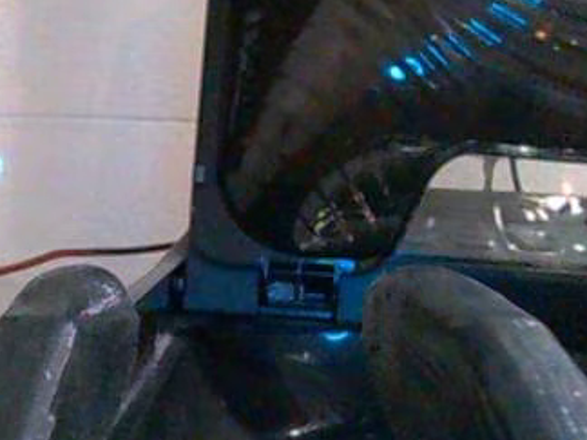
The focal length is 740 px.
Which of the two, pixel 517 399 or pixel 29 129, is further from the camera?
pixel 29 129

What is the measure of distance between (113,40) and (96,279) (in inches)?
37.05

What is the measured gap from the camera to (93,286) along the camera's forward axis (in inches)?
3.43

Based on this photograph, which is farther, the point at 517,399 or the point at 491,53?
the point at 491,53

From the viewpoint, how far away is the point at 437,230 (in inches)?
22.52

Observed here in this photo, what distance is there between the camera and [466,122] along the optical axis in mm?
488

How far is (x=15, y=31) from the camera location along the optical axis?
38.32 inches

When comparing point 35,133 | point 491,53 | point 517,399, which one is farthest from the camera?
point 35,133

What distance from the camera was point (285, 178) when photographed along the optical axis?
51.3 centimetres

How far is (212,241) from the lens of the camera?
1.723 feet

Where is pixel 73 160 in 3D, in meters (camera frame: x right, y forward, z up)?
(-0.299, 0.975, 0.081)

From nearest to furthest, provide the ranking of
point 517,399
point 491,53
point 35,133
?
point 517,399 → point 491,53 → point 35,133

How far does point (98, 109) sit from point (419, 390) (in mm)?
942

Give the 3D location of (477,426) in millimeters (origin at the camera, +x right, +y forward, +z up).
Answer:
(17, 71, -19)

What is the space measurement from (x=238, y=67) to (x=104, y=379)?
45.4 cm

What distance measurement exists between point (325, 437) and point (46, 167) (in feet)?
2.009

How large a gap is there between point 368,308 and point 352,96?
400mm

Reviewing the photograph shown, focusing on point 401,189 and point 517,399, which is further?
point 401,189

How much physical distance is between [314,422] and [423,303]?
464 millimetres

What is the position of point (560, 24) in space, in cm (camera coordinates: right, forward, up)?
(16.6, 48.1, 12.2)

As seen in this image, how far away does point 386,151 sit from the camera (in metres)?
0.500

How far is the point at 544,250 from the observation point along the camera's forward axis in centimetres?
55.9

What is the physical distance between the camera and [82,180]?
975 mm
